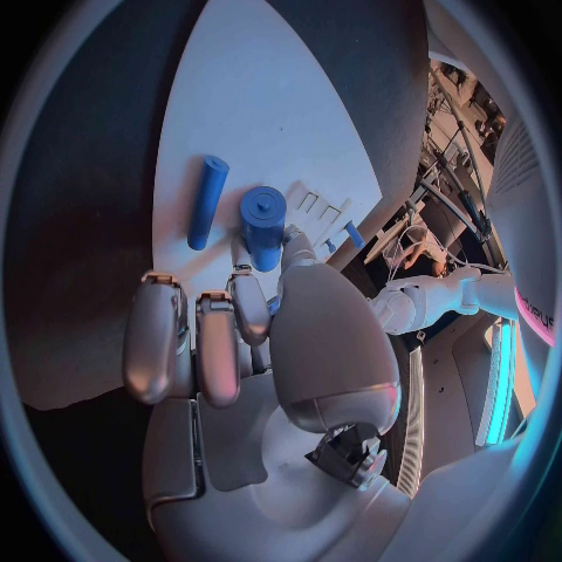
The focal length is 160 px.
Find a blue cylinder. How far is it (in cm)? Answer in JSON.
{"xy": [213, 175], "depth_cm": 6.9}
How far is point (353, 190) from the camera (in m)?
0.20
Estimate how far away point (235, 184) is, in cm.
9.7
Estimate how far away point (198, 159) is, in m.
0.07
